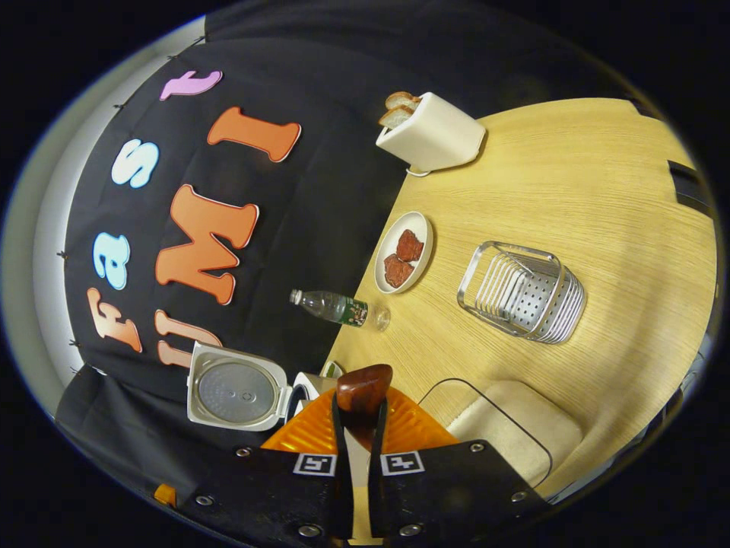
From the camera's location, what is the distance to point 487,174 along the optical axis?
36.7 cm

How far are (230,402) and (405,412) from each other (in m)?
0.523

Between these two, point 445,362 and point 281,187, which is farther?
point 281,187

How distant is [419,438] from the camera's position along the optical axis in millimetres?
72

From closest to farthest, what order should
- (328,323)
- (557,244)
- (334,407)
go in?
(334,407), (557,244), (328,323)

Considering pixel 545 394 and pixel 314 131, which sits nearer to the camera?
pixel 545 394

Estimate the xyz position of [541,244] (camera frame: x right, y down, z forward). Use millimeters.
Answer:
(220, -43, 245)

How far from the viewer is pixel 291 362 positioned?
34.25 inches

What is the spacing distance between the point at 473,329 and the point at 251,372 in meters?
0.458

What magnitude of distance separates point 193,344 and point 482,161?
1.093 metres

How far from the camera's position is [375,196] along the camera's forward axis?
76.6 centimetres

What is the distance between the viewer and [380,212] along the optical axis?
0.786 meters

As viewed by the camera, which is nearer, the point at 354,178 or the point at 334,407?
the point at 334,407

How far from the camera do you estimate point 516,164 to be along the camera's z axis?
0.301 meters

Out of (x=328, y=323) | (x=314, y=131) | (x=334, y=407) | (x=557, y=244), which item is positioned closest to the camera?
(x=334, y=407)

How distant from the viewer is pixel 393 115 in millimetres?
363

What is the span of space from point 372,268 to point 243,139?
0.632 metres

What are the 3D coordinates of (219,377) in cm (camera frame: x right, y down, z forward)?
(-31.5, 25.3, 41.6)

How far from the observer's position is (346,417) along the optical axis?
9.9cm

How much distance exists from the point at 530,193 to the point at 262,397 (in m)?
0.682

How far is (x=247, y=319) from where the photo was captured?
76.6 centimetres

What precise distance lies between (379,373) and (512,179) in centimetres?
37.9

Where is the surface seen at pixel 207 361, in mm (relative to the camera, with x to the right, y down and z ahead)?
(-331, 208, 404)
